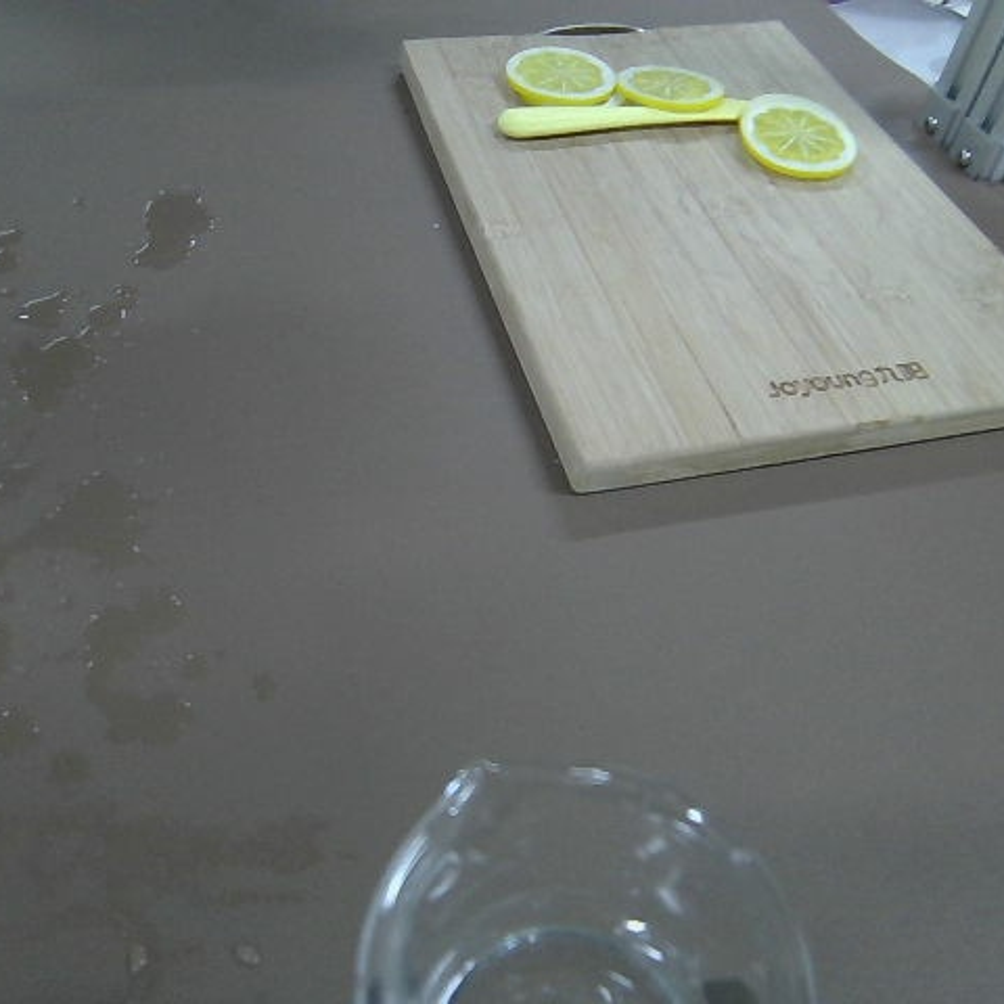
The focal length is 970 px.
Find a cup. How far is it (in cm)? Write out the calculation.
Pixel: (580, 883)
Opposite edges: (381, 882), (772, 882)
Size in the image = 772 − 381 = 391 px
Real size ≈ 10.9 cm
Depth = focal length × real size / size in the image = 970 × 10.9 / 391 = 27.0 cm
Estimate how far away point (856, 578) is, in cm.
34.3
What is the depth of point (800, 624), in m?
0.329
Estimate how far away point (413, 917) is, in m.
0.255
